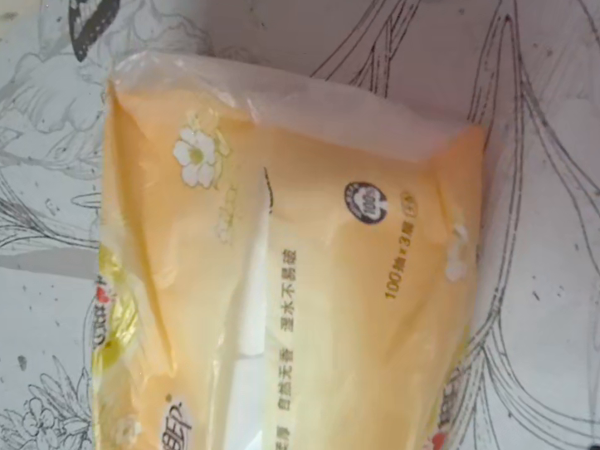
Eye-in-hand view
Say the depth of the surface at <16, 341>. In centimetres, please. About 25.3 centimeters from the camera.
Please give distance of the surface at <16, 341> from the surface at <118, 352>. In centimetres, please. 10.3 centimeters or so.
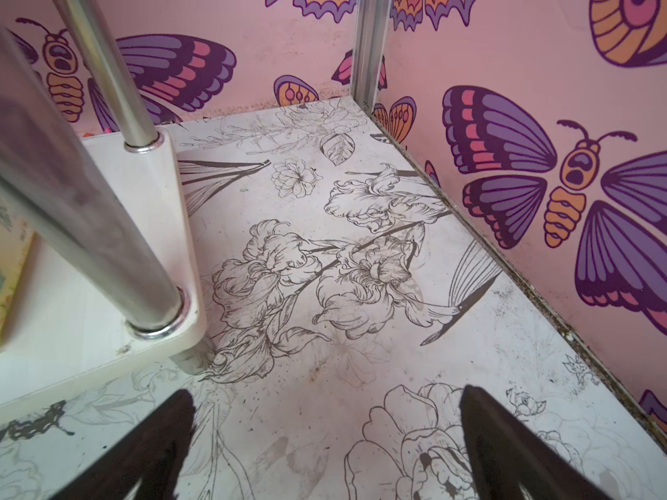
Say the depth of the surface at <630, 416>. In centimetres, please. About 19.0 centimeters from the camera.
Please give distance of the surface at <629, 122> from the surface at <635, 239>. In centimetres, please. 7.6 centimeters or so.
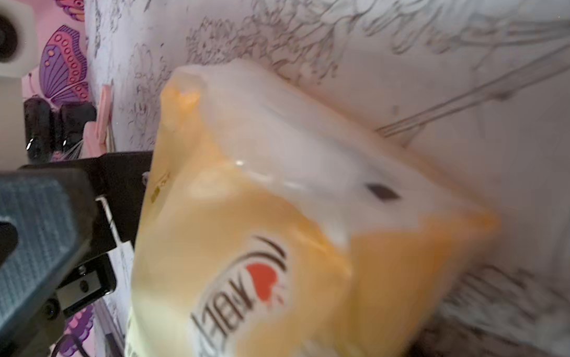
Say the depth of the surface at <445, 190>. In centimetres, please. About 8.5 centimeters from the camera.
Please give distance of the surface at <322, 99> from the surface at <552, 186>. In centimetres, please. 6.0 centimeters or so.
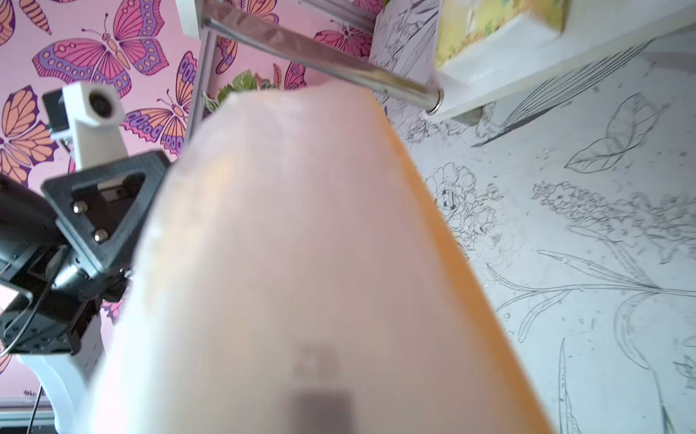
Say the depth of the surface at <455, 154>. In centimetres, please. About 41.3 centimeters from the camera.
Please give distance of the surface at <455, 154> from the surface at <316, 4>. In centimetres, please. 61.0 centimeters or so.
